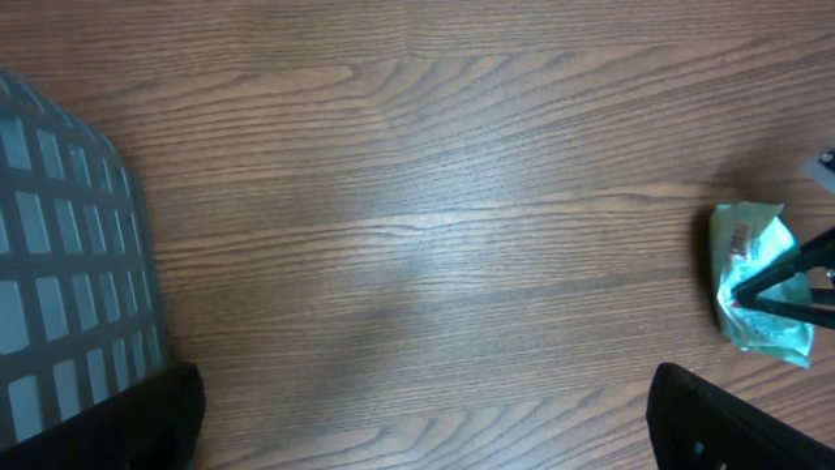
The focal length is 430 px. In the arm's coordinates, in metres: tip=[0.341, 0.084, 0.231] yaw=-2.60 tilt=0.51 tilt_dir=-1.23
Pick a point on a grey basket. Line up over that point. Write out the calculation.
Grey basket: pixel (82, 320)
Spot straight below the gripper: (384, 293)
Gap right in the image: about -0.149 m
Gap up in the image: about -0.003 m
Image right, in the arm's axes = (cos(yaw), sin(yaw)) = (cos(-2.60), sin(-2.60)) = (-0.857, -0.516)
Image up, in the arm's axes = (-sin(yaw), cos(yaw)) = (0.516, -0.857)
Move = gap right * image right + gap up * image up = -0.149 * (-0.857, -0.516) + (-0.003) * (0.516, -0.857) = (0.126, 0.079) m
New position = tip + move = (0.341, 0.084) + (0.126, 0.079) = (0.467, 0.163) m
Distance to move = sqrt(0.126^2 + 0.079^2) = 0.149 m
Lined up before moving (within 0.02 m)? 0.149 >= 0.02, so no
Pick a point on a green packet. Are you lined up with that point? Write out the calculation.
Green packet: pixel (752, 240)
Spot straight below the gripper: (384, 293)
Gap right in the image: about 0.287 m
Gap up in the image: about 0.042 m
Image right, in the arm's axes = (cos(yaw), sin(yaw)) = (cos(-2.60), sin(-2.60)) = (-0.857, -0.516)
Image up, in the arm's axes = (-sin(yaw), cos(yaw)) = (0.516, -0.857)
Move = gap right * image right + gap up * image up = 0.287 * (-0.857, -0.516) + 0.042 * (0.516, -0.857) = (-0.224, -0.184) m
New position = tip + move = (0.341, 0.084) + (-0.224, -0.184) = (0.117, -0.100) m
Distance to move = sqrt((-0.224)^2 + (-0.184)^2) = 0.290 m
Lined up (within 0.02 m)? 0.290 >= 0.02, so no
